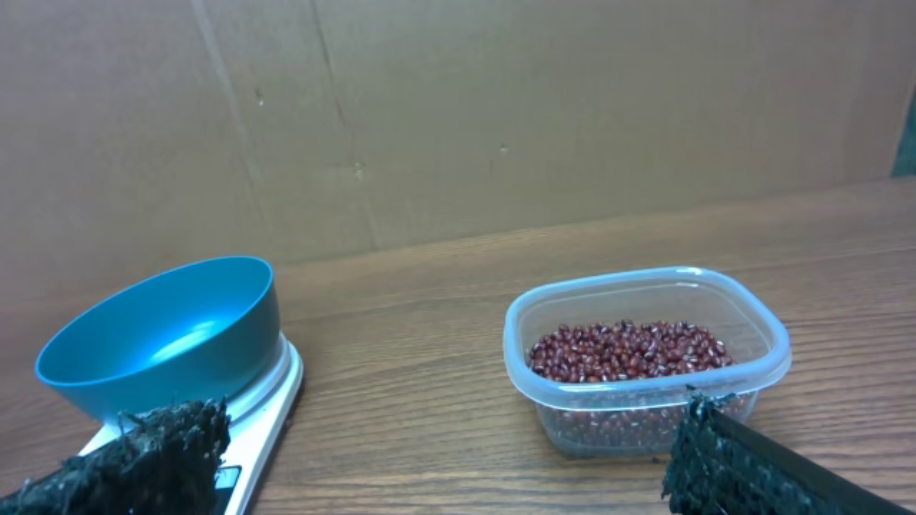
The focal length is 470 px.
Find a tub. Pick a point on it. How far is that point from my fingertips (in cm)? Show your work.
Where the fingertips would meet: at (453, 426), depth: about 9.5 cm
Tub: at (573, 417), depth: about 26.0 cm
Forward = object depth - fingertip depth = 26.0 - 9.5 = 16.5 cm
Right of the fingertips: about 6.7 cm
Down from the fingertips: about 5.6 cm
Distance = sqrt(forward^2 + right^2 + down^2) = sqrt(16.5^2 + 6.7^2 + 5.6^2) = 18.7 cm
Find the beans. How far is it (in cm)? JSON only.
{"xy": [630, 351], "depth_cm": 31.0}
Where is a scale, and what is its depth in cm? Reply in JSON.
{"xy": [265, 408], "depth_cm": 35.2}
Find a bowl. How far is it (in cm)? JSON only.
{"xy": [165, 336], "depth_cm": 41.5}
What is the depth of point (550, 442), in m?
0.306
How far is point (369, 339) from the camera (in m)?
0.454
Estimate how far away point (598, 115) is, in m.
0.558
